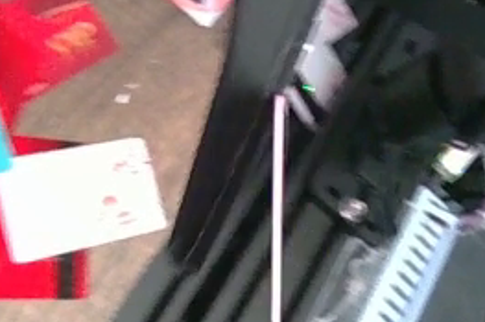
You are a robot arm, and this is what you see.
Q1. What would the white card at (x=82, y=197) measure tip to tip, in millimetres?
A1. 86

Q2. Width of the white card at (x=82, y=197) please. I need it in millimetres.
A2. 54

Q3. Can you estimate how far the red card at (x=61, y=276) is from the white card at (x=82, y=197), in millimetres?
A3. 44

